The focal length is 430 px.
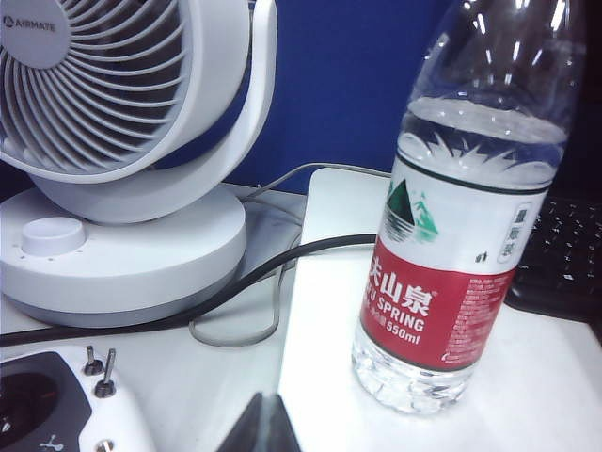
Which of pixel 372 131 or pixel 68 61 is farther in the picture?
pixel 372 131

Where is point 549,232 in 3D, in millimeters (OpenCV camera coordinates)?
(201, 4, 358)

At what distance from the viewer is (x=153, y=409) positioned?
0.249 m

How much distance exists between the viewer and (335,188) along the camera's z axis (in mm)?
444

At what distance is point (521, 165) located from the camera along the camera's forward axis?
0.501 feet

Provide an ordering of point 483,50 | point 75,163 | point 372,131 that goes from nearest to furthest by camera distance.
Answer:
1. point 483,50
2. point 75,163
3. point 372,131

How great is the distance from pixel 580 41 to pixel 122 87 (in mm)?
225

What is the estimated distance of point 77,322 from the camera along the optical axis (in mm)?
289

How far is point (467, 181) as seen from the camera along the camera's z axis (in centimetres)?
15.7

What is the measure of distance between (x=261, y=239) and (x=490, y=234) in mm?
281

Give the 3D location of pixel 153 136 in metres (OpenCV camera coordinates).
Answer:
(-0.095, -0.056, 0.261)

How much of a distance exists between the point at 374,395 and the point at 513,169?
128 millimetres

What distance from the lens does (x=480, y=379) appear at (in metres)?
0.245

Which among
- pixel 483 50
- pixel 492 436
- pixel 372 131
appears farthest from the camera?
pixel 372 131

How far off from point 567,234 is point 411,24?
0.252m

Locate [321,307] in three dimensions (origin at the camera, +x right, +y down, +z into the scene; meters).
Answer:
(0.008, 0.052, 0.278)

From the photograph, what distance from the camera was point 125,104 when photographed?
0.254 m

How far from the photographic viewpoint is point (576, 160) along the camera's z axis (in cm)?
49.8

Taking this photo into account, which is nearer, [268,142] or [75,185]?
[75,185]

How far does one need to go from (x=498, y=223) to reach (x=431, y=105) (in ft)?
0.167

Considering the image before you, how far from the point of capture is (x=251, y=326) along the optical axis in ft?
1.047

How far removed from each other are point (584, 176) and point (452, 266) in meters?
0.435

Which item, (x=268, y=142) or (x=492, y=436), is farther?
(x=268, y=142)
